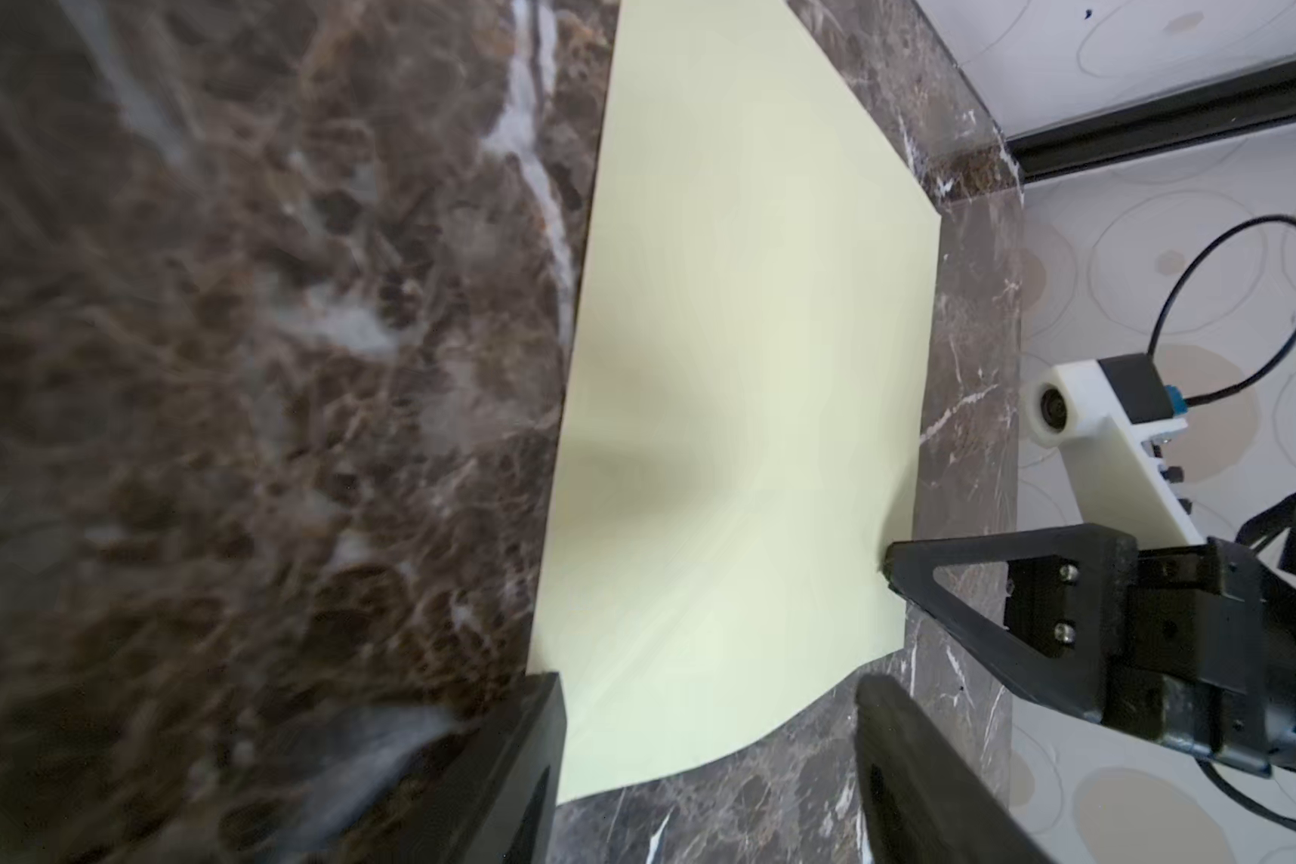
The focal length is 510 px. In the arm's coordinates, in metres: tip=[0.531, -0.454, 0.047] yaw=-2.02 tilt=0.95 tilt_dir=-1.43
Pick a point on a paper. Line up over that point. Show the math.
Paper: at (735, 481)
Going straight down, the gripper lands at: (616, 654)
Error right in the picture ≈ 0.041 m
Error up in the picture ≈ 0.032 m
Picture right, in the arm's axes = (cos(yaw), sin(yaw)) = (cos(-2.02), sin(-2.02)) = (-0.434, -0.901)
Picture up, in the arm's axes = (-sin(yaw), cos(yaw)) = (0.901, -0.434)
Move = error right · picture right + error up · picture up = 0.041 · (-0.434, -0.901) + 0.032 · (0.901, -0.434) = (0.011, -0.051) m
Target = tip + move = (0.531, -0.454) + (0.011, -0.051) = (0.542, -0.505) m
Distance to move = √(0.011² + (-0.051)²) = 0.052 m
Lined up already (within 0.02 m)? 0.052 ≥ 0.02, so no
